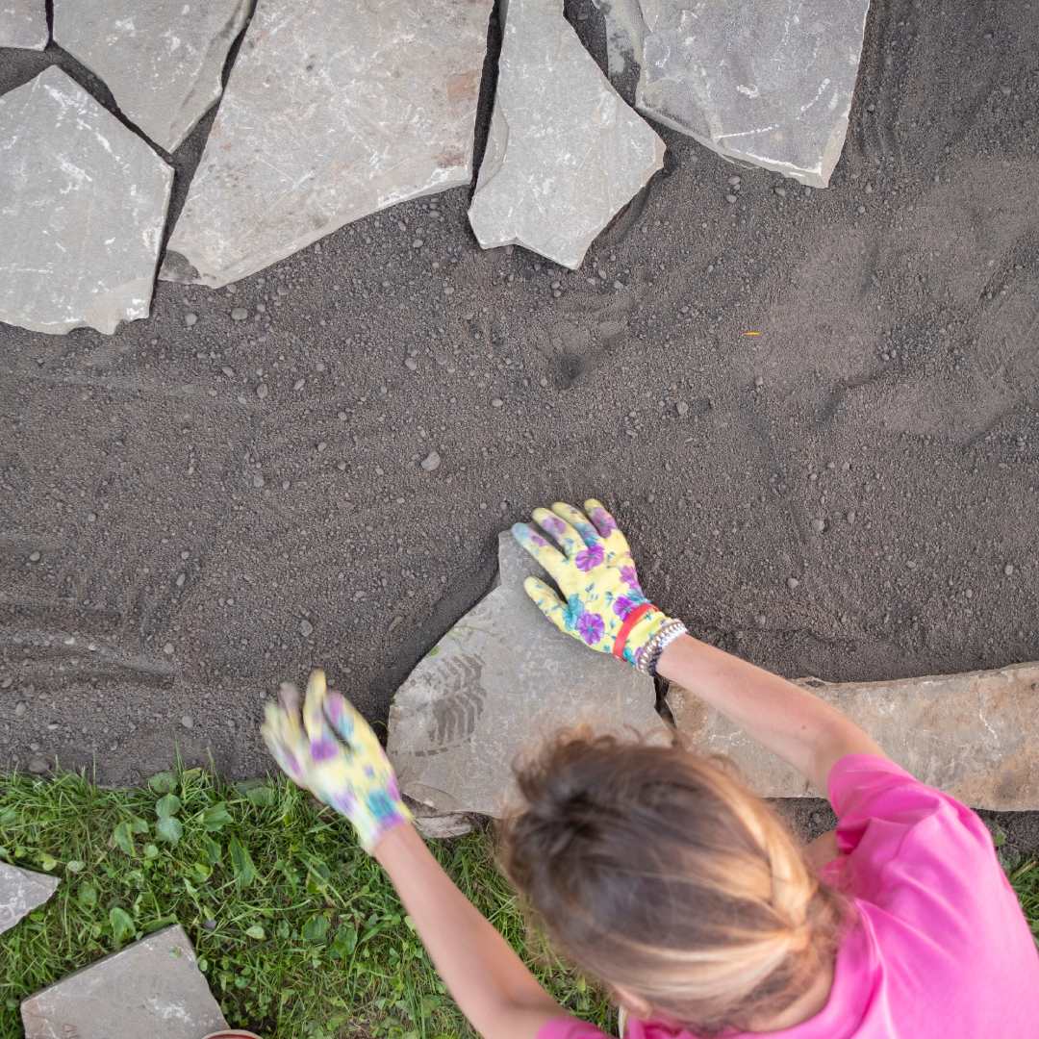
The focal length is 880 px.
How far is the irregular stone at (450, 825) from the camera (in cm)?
217.6
